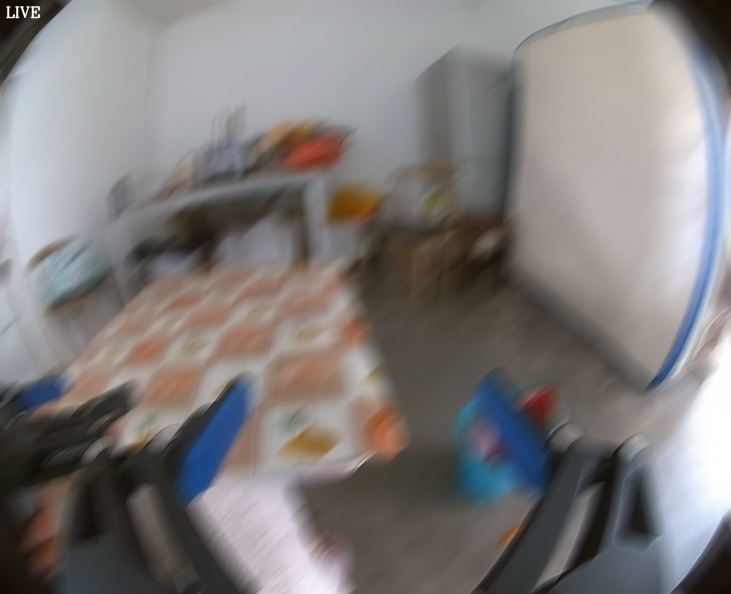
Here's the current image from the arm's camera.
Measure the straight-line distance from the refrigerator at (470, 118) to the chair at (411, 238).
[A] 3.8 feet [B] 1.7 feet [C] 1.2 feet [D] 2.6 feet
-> [A]
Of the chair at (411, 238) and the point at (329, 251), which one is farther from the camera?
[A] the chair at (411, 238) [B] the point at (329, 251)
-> [B]
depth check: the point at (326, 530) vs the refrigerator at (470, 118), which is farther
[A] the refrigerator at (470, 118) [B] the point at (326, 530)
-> [A]
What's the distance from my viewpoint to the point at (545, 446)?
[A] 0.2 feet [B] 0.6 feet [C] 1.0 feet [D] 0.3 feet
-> [A]
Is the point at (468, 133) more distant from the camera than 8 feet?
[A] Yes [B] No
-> [B]
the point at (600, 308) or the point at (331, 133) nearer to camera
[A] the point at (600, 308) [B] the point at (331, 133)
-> [A]
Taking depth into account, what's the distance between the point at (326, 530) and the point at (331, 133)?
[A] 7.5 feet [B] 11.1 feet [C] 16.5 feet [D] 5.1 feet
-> [A]
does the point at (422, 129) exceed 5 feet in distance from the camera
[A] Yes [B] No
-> [A]
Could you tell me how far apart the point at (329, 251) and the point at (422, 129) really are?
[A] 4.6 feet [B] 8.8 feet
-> [A]
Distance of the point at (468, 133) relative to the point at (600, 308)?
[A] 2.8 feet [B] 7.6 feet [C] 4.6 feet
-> [C]
